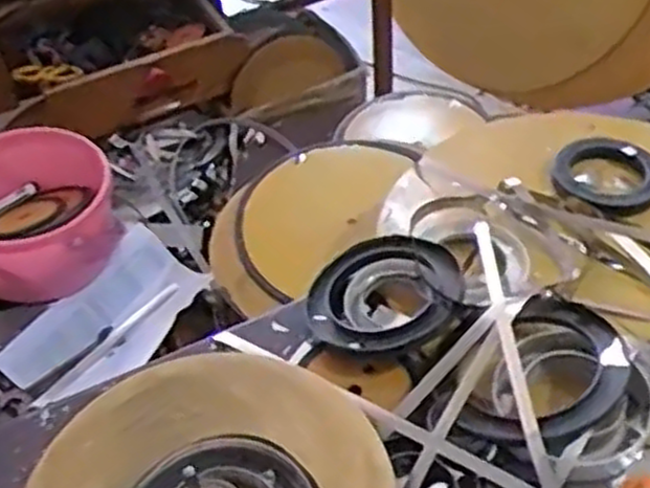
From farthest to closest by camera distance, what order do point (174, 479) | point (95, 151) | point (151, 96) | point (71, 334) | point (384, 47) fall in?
point (384, 47) > point (151, 96) > point (95, 151) > point (71, 334) > point (174, 479)

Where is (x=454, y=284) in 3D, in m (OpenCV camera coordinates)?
(0.124, 0.038, 0.777)

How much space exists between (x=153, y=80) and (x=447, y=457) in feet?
2.525

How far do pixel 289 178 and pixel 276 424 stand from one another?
433 mm

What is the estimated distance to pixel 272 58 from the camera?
4.266 ft

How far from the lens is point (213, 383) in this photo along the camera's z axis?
697 millimetres

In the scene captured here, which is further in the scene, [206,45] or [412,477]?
[206,45]

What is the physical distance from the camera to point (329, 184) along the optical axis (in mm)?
1037

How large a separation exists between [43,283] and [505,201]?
563mm

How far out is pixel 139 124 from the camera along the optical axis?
126.7 centimetres

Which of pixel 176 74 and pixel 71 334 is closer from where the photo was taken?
pixel 71 334

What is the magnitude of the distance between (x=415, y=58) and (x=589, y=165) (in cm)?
138.4

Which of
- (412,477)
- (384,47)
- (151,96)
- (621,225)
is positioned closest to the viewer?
(412,477)

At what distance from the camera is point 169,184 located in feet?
3.896

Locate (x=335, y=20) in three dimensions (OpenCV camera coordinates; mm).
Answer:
(21, -438, 1602)

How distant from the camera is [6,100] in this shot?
48.97 inches

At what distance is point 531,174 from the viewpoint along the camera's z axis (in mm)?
932

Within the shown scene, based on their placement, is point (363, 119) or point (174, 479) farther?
point (363, 119)

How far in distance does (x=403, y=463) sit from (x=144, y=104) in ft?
2.505

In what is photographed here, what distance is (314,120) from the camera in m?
1.386

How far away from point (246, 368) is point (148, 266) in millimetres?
466

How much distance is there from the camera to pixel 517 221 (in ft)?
2.907

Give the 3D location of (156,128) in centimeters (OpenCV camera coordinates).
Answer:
(-26.2, -18.0, 127.4)
